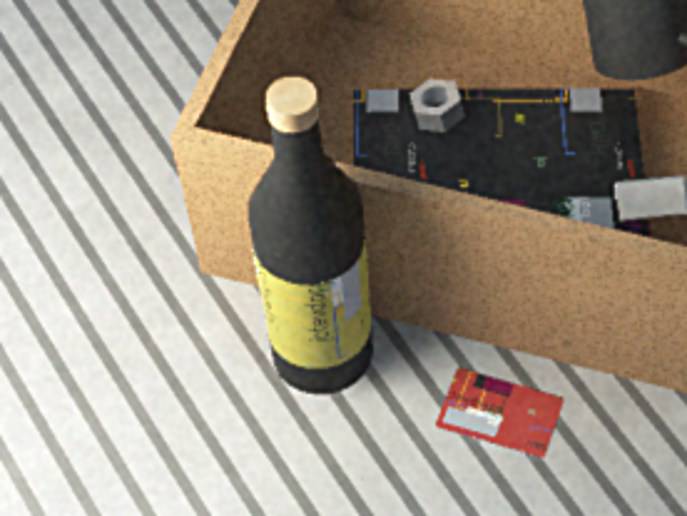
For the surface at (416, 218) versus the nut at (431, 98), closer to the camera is the surface at (416, 218).
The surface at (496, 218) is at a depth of 106.7 centimeters.
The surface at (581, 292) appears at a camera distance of 110.7 centimeters.
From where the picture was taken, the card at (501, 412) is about 117.0 centimeters away.
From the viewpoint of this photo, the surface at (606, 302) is 110.7 centimeters away.
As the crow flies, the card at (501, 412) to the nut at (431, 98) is 28.5 centimeters.
